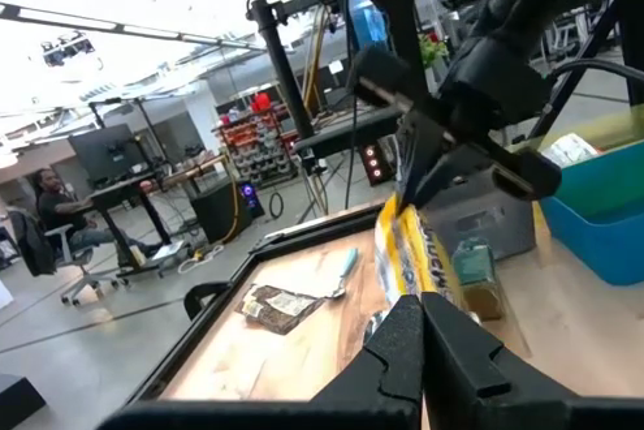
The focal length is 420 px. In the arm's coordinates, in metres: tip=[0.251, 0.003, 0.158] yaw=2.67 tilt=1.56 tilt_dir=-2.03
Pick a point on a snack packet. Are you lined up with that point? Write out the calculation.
Snack packet: at (419, 248)
Spot straight below the gripper: below the image
Error right in the image: about -0.003 m
Error up in the image: about 0.177 m
Image right, in the arm's axes = (cos(yaw), sin(yaw)) = (cos(2.67), sin(2.67)) = (-0.891, 0.454)
Image up, in the arm's axes = (-sin(yaw), cos(yaw)) = (-0.454, -0.891)
Move = error right * image right + error up * image up = -0.003 * (-0.891, 0.454) + 0.177 * (-0.454, -0.891) = (-0.078, -0.159) m
New position = tip + move = (0.251, 0.003) + (-0.078, -0.159) = (0.173, -0.156) m
Length of the move = sqrt((-0.078)^2 + (-0.159)^2) = 0.177 m
Lined up (within 0.02 m)? 0.177 >= 0.02, so no
